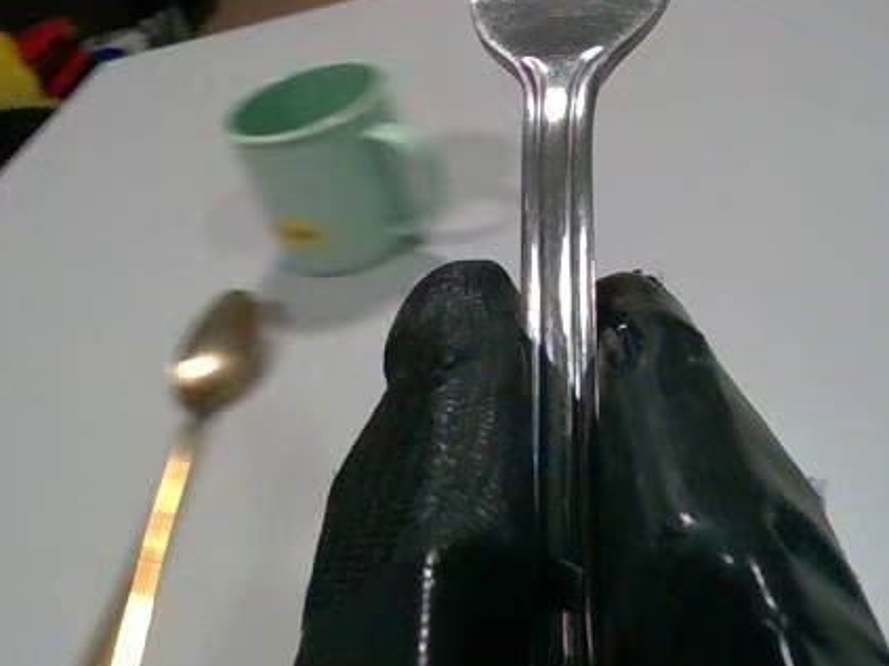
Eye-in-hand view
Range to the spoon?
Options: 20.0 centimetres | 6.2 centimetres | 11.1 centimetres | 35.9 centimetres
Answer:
35.9 centimetres
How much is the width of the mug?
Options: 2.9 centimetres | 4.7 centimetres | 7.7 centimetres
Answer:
7.7 centimetres
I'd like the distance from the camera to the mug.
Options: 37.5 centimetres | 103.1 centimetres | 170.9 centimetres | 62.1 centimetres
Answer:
37.5 centimetres
